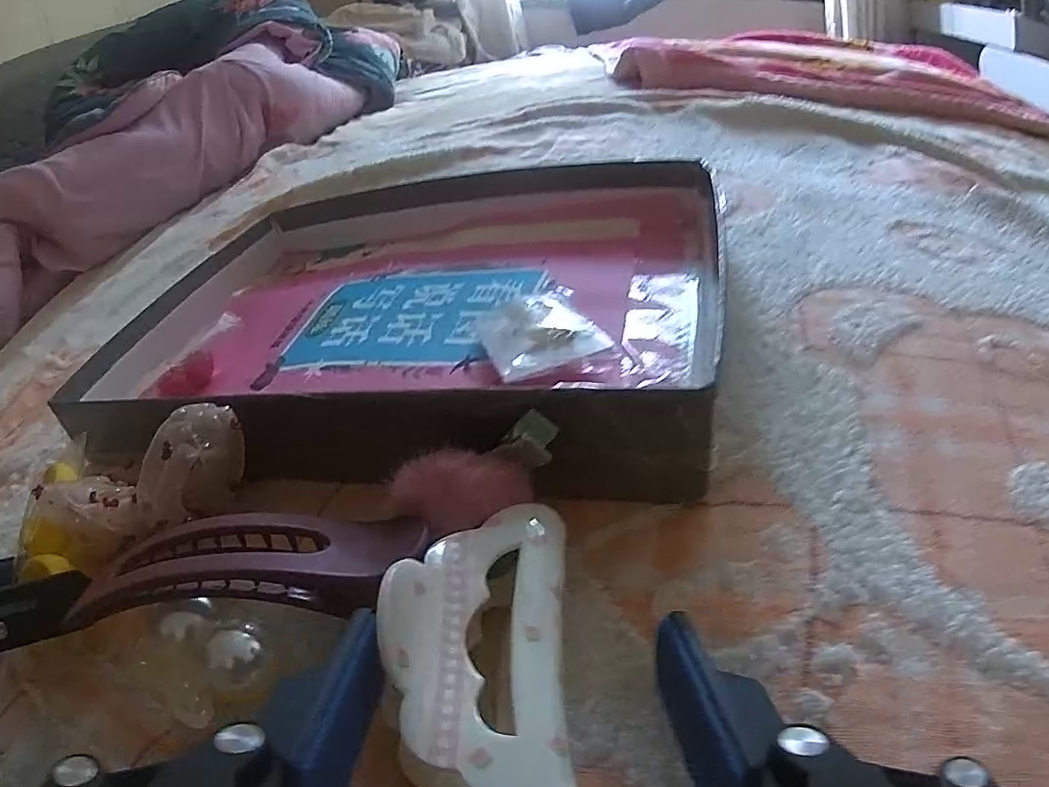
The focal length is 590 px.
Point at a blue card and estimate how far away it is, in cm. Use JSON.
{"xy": [416, 317], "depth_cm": 26.7}
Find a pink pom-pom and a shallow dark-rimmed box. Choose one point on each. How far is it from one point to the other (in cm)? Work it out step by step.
Pink pom-pom: at (454, 491), depth ≈ 14.3 cm
Shallow dark-rimmed box: at (630, 239), depth ≈ 30.1 cm
Difference across the image ≈ 15.4 cm
Depth difference = 30.1 - 14.3 = 15.8 cm
Total distance = √(difference across the image² + depth difference²) = √(15.4² + 15.8²) = 22.1 cm
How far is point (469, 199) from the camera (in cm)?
34.1
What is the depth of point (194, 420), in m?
0.158
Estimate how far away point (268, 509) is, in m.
0.194
